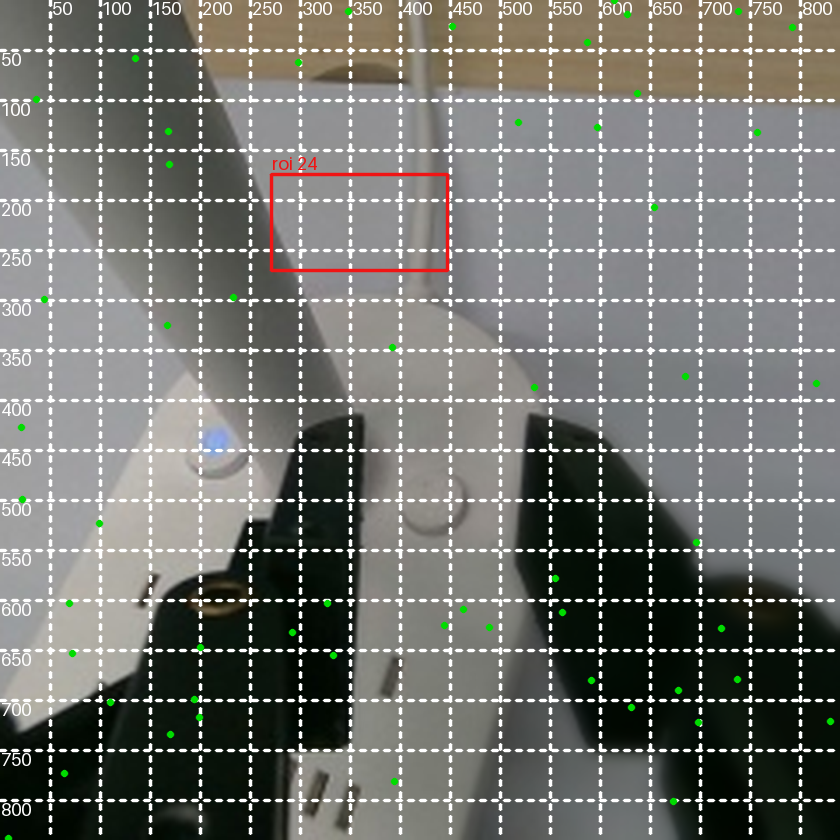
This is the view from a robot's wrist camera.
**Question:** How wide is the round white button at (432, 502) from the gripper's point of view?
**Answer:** 0.5 inches

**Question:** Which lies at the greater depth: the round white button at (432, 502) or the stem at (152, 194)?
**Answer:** the round white button

